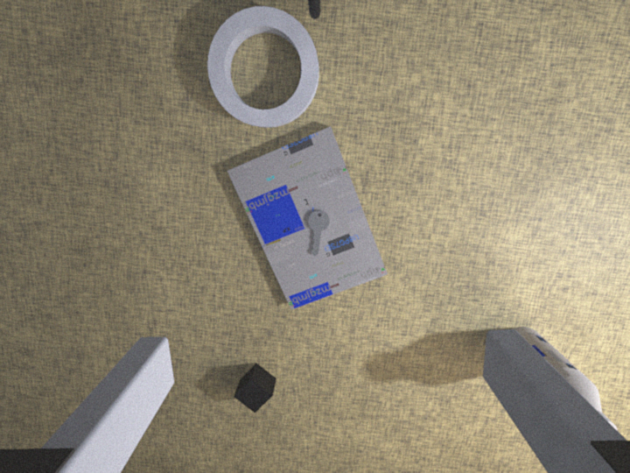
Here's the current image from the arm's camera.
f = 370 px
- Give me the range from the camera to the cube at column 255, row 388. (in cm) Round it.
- 44 cm.
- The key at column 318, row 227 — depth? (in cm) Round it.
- 41 cm.
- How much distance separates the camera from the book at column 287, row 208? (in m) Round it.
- 0.41 m.
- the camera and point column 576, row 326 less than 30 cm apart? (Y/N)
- N.
